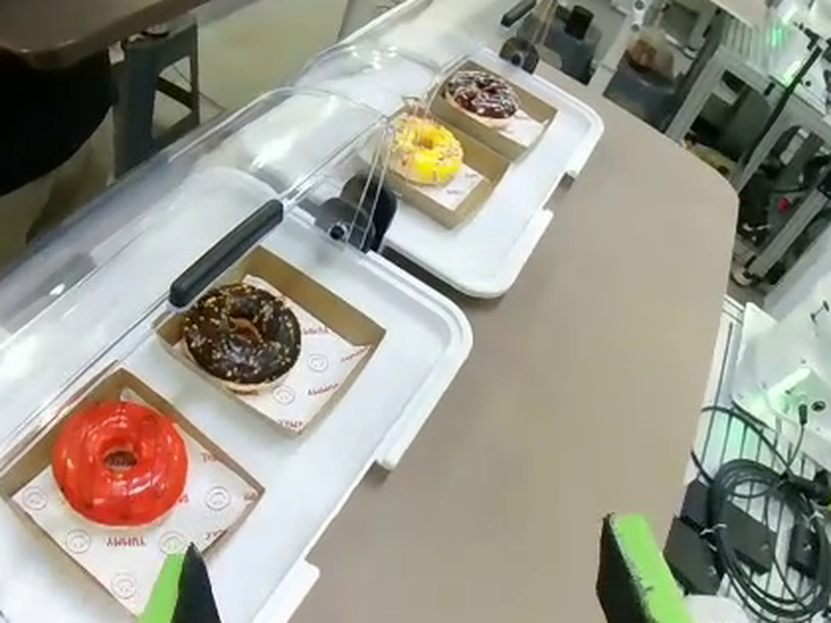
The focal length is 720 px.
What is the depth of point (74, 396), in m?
0.52
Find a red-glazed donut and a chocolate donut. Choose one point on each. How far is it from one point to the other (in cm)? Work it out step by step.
Red-glazed donut: at (119, 457), depth ~ 49.7 cm
Chocolate donut: at (244, 337), depth ~ 59.2 cm
Gap across the image ~ 11.9 cm
Depth gap = 59.2 - 49.7 = 9.5 cm
Distance = sqrt(gap across the image**2 + depth gap**2) = sqrt(11.9**2 + 9.5**2) = 15.2 cm
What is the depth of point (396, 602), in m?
0.53
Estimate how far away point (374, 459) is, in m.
0.58
